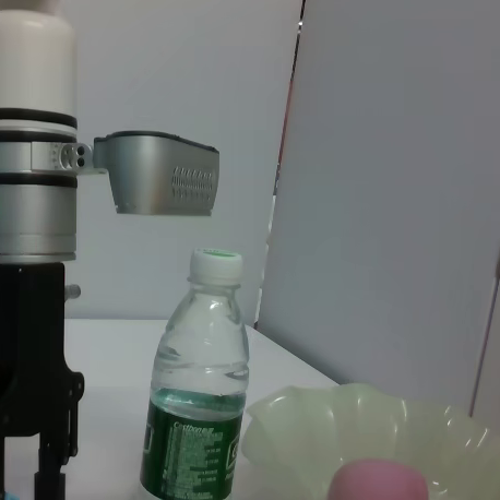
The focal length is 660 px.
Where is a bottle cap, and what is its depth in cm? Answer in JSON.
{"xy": [212, 265], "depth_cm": 39.2}
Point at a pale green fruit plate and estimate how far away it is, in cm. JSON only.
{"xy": [305, 433], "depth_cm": 51.6}
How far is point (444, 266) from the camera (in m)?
0.622
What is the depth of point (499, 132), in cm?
57.2
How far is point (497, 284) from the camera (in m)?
0.566
